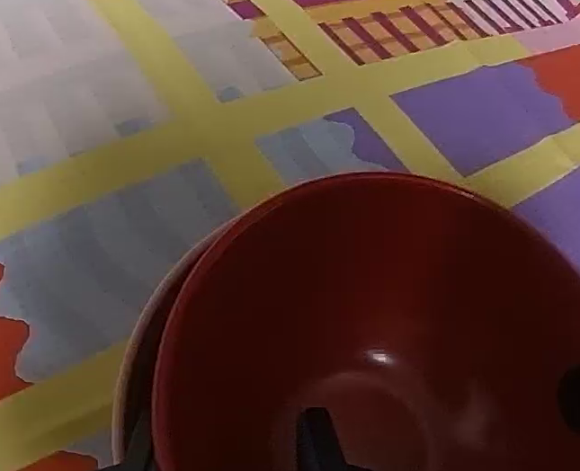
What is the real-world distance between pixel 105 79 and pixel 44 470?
17.6 centimetres

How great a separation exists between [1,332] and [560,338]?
0.585ft

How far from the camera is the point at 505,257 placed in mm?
144

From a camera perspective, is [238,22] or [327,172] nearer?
[327,172]

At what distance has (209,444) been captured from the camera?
0.12m

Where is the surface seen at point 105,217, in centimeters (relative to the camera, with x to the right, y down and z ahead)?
(-7.1, -0.8, 20.5)

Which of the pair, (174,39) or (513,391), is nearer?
(513,391)

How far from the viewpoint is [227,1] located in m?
0.30

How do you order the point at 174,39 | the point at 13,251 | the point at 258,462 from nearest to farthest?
the point at 258,462 → the point at 13,251 → the point at 174,39

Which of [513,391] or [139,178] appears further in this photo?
[139,178]

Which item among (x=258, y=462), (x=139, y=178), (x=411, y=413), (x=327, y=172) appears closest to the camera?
(x=258, y=462)

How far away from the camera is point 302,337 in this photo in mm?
147

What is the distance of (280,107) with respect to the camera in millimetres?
257

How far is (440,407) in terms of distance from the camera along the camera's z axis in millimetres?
155

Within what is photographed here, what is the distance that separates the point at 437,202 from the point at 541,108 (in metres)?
0.22

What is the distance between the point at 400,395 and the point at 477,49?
0.841 ft

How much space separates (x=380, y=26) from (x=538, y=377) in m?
0.24

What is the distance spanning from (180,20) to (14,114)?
105mm

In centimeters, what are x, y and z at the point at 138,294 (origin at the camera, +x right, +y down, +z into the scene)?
(-5.4, 2.1, 19.1)

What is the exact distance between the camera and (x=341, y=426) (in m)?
0.15

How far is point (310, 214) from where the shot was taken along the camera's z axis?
13.3 centimetres

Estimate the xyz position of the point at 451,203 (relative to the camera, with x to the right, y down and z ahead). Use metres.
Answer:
(0.043, -0.009, 0.142)

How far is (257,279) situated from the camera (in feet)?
0.42
